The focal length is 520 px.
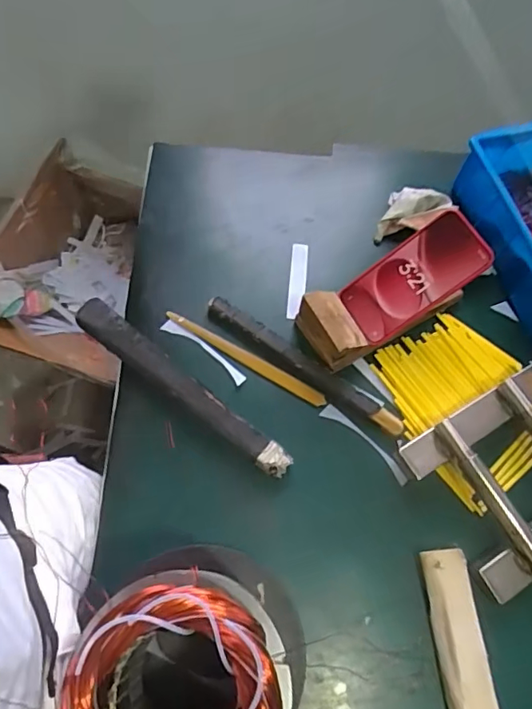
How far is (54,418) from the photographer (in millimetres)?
1284

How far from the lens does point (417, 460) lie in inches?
22.13

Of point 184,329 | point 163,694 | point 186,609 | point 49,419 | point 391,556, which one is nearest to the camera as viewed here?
point 186,609

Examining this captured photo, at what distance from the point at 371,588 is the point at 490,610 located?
118 mm

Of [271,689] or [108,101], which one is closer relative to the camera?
[271,689]

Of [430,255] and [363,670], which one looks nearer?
[363,670]

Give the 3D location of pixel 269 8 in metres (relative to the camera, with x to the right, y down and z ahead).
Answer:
(0.006, -0.598, 0.903)

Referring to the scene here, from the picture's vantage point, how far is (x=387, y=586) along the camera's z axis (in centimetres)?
53.6

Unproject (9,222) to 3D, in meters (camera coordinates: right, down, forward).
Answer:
(-0.474, -0.244, 0.965)

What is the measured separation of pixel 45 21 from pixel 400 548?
0.92m

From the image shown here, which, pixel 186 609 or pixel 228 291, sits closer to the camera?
pixel 186 609

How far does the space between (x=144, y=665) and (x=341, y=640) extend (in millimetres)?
189

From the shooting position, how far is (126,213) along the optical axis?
46.34 inches

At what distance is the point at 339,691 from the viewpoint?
1.628ft

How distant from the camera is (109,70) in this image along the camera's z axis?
3.276 feet

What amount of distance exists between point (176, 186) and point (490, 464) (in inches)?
20.24

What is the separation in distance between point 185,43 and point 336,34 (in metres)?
0.28

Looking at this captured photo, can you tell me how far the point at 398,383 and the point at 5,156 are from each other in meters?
1.16

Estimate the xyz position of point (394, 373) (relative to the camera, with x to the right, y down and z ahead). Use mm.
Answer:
(152, 22, 620)

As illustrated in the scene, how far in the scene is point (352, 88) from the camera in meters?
1.19

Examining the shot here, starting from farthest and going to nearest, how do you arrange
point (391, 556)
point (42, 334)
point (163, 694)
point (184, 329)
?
point (42, 334) → point (184, 329) → point (391, 556) → point (163, 694)

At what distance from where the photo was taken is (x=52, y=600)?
0.40m

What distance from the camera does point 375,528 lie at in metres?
0.56
